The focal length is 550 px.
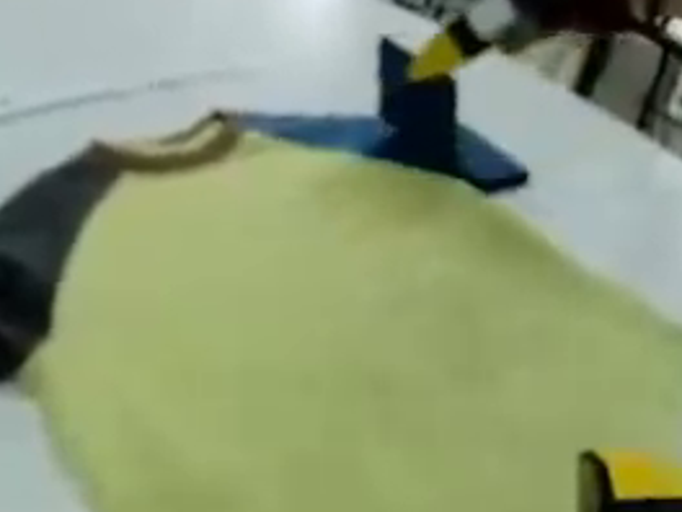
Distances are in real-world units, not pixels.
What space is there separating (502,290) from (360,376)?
127mm

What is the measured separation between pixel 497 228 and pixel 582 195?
0.506 feet

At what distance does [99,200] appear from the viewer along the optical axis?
13.37 inches

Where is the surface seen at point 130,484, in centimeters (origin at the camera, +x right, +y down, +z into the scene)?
(-8.6, 9.9, 20.6)

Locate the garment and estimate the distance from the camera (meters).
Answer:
(342, 422), 0.255 meters

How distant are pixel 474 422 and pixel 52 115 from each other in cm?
42.0

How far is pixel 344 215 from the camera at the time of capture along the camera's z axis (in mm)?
380

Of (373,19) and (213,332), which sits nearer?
(213,332)

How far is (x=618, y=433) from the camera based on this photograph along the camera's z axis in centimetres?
27.8

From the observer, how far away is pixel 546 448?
0.864 ft

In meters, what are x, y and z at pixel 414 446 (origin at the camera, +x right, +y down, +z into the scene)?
(0.037, 0.091, 0.252)

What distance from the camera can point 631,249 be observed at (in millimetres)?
439

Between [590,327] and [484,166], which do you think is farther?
[484,166]

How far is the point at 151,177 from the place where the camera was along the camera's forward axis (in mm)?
373

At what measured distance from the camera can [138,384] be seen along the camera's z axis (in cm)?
24.5

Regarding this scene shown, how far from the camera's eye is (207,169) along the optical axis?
0.39 m

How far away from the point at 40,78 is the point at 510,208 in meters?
0.47

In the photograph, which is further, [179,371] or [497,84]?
[497,84]
